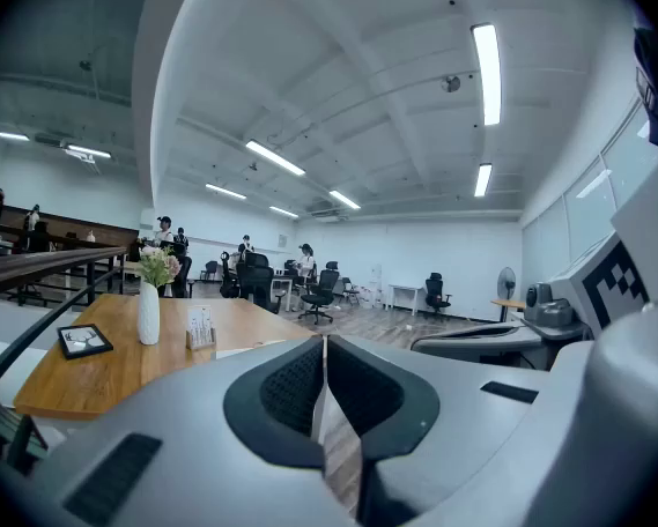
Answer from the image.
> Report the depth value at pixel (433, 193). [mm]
4336 millimetres.
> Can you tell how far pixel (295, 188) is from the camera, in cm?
527.2 centimetres.
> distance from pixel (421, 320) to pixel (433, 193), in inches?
135.8 inches.
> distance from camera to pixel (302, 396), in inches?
3.3 inches.
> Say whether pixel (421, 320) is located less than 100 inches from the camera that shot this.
No.
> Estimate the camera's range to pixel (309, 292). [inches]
145.6 inches.
